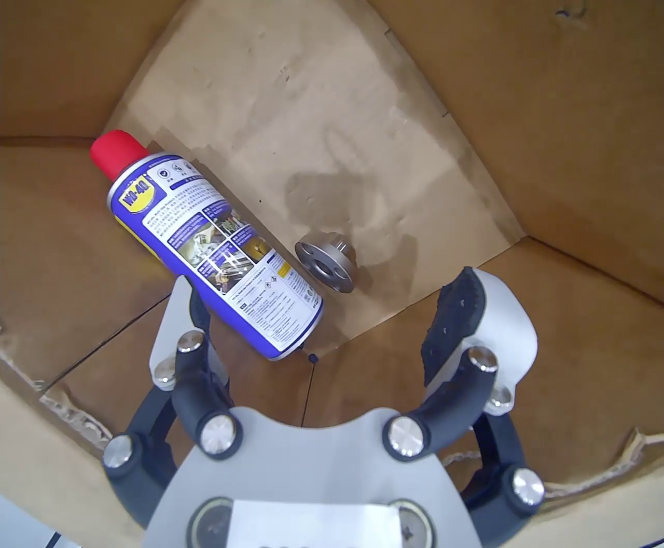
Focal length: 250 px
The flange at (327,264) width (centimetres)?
Somewhere near 5.0 cm.
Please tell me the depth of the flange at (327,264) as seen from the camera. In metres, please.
Close to 0.178 m.
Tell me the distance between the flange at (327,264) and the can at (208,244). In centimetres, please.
Best guess: 7.9 cm.
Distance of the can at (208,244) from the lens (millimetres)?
Somewhere near 156 mm.
